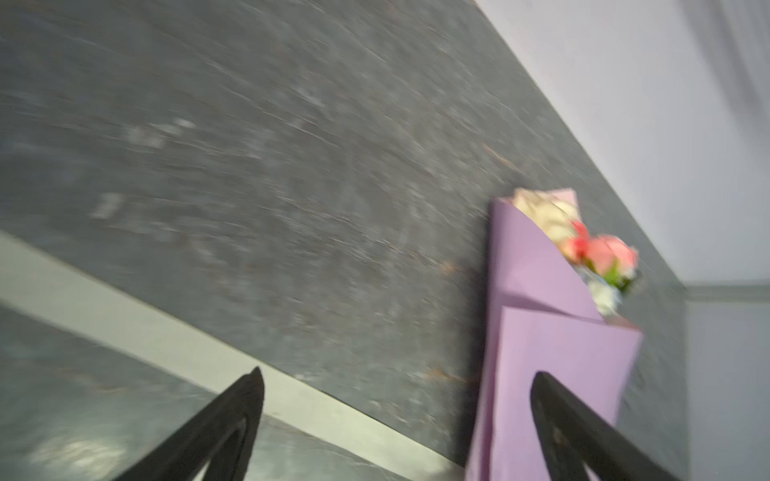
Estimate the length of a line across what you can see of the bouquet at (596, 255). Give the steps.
Actual size: about 15.5 cm
Endpoints: (545, 191), (626, 292)
Apparent size = sqrt((626 - 545)^2 + (292 - 191)^2) = 129 px
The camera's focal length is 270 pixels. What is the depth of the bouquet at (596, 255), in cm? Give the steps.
Depth = focal length * actual size / apparent size = 270 * 15.5 / 129 = 32.4 cm
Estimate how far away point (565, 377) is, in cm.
28.1
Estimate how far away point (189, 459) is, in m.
0.064
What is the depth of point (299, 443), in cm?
19.7
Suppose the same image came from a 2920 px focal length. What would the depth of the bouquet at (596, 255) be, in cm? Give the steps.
Depth = focal length * actual size / apparent size = 2920 * 15.5 / 129 = 350.9 cm
